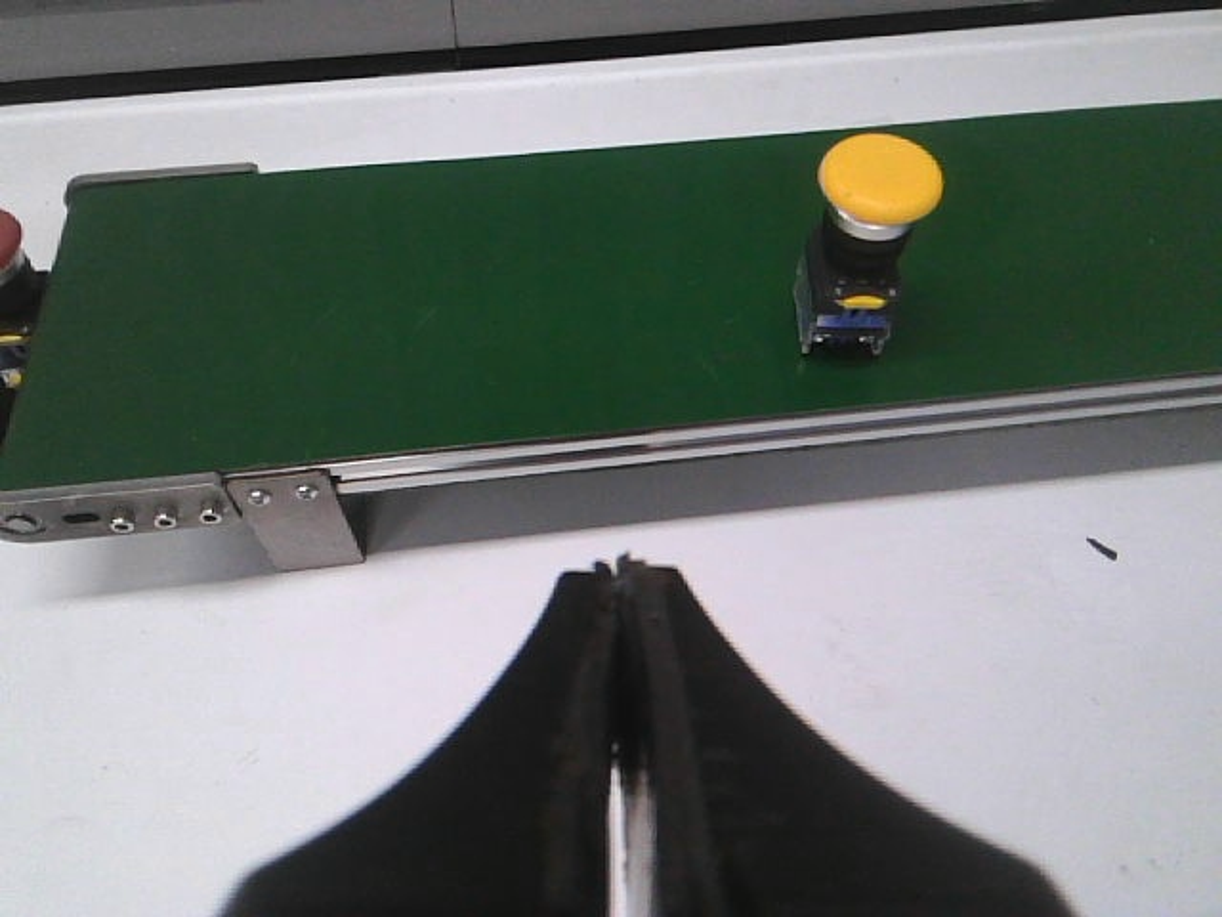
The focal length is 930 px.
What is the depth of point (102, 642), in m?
0.35
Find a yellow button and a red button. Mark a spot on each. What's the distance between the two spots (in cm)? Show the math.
Yellow button: pixel (881, 180), depth ≈ 30.4 cm
Red button: pixel (10, 230), depth ≈ 37.0 cm
Difference in the image plane ≈ 32.3 cm
Depth difference = 37.0 - 30.4 = 6.6 cm
Straight-line distance = √(difference in the image plane² + depth difference²) = √(32.3² + 6.6²) = 33.0 cm
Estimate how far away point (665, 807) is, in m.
0.07
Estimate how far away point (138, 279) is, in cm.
36.3
